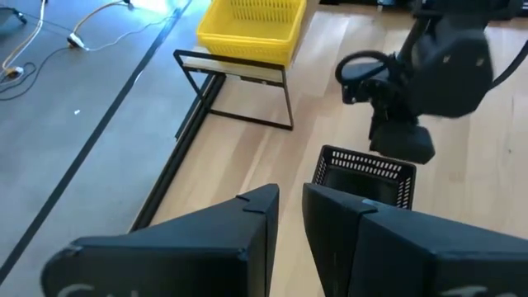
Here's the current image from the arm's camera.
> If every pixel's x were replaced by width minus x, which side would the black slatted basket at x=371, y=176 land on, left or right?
left
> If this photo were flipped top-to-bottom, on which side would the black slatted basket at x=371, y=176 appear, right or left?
right
